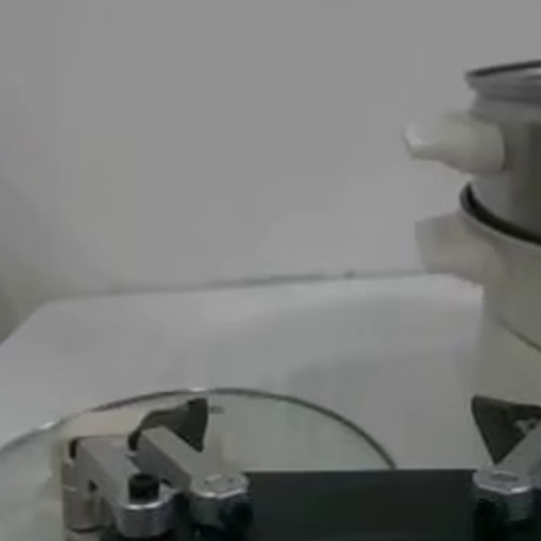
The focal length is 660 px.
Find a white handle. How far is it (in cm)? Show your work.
Location: (459, 139)
Endpoints: (409, 126), (504, 154)
Size in the image = √((504 - 409)² + (154 - 126)²) = 99 px
Actual size ≈ 5.3 cm
Depth = focal length × actual size / size in the image = 660 × 5.3 / 99 = 35.3 cm
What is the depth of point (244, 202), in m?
0.687
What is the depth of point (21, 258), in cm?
71.3
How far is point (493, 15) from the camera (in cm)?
62.3
